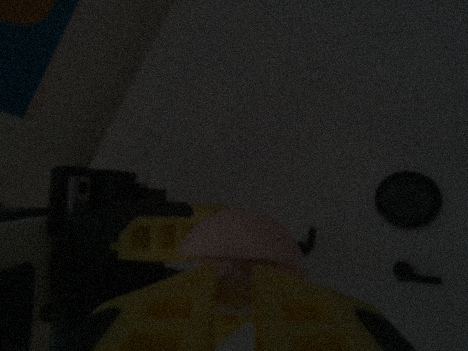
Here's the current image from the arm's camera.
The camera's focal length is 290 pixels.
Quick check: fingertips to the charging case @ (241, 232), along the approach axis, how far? 1.0 cm.
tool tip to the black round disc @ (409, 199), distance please 20.5 cm.
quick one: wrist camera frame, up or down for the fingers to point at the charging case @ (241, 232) Up.
